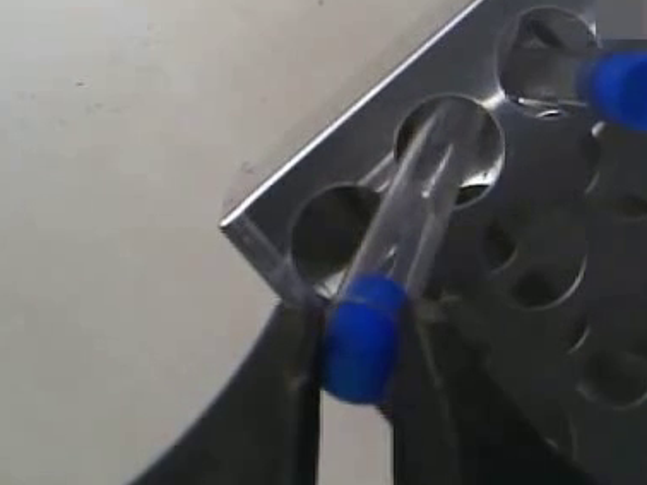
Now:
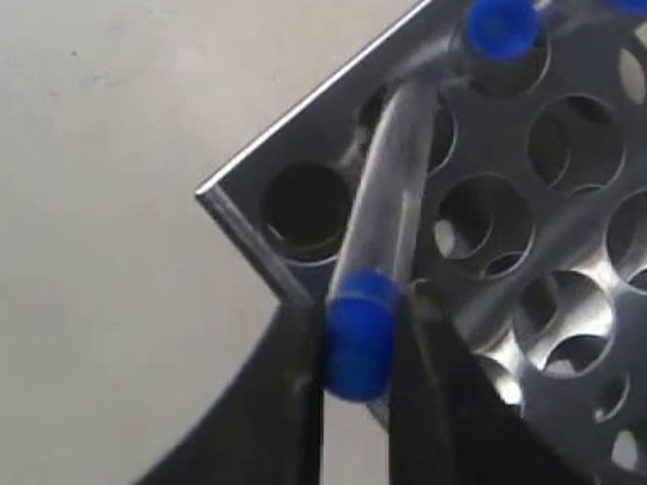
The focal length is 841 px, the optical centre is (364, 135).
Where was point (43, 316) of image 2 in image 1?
[93, 340]
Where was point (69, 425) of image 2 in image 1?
[117, 441]
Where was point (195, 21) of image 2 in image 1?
[226, 66]
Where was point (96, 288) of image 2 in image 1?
[140, 314]
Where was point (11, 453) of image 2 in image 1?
[65, 467]
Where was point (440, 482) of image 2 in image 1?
on the gripper
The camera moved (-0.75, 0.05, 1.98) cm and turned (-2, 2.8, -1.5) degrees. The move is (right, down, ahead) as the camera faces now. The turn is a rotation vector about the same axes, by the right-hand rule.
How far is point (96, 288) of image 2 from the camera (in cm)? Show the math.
Same point in image 1: (140, 314)
Lens distortion: small
Corrected for the turn = (140, 314) rotated by (2, -2.8, 1.5) degrees = (93, 279)
Shift in y = 279 - 288 = -9 px, too small to triangulate
Estimated depth ~ 25.4 cm
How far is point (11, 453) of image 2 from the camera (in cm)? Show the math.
Same point in image 1: (65, 467)
Lens distortion: small
Corrected for the turn = (65, 467) rotated by (2, -2.8, 1.5) degrees = (14, 431)
Shift in y = 431 - 453 = -22 px
Pixels from centre = 431 - 135 = 296 px
Depth = (focal length * move down - pixels from centre * move ahead) / shift = (841 * 0.05 - 296 * 1.98) / (-22) = (42.05 - 586.08) / (-22) = -544.03 / (-22) = 24.7 cm
